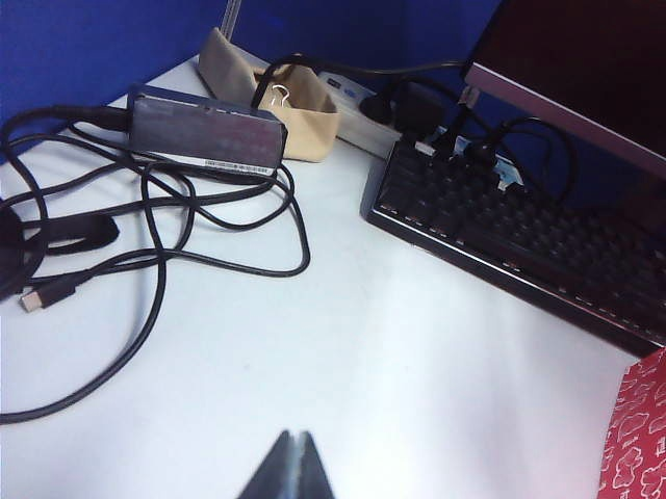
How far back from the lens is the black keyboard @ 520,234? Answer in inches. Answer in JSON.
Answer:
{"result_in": 17.2}
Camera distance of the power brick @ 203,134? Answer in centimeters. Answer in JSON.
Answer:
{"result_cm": 33.9}
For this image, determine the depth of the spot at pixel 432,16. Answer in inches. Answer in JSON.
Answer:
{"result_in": 21.1}
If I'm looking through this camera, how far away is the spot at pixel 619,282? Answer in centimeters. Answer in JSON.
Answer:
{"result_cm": 44.4}
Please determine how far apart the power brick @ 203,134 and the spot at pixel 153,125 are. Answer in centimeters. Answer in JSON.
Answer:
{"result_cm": 3.3}
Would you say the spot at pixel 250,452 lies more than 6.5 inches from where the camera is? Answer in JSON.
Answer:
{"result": true}
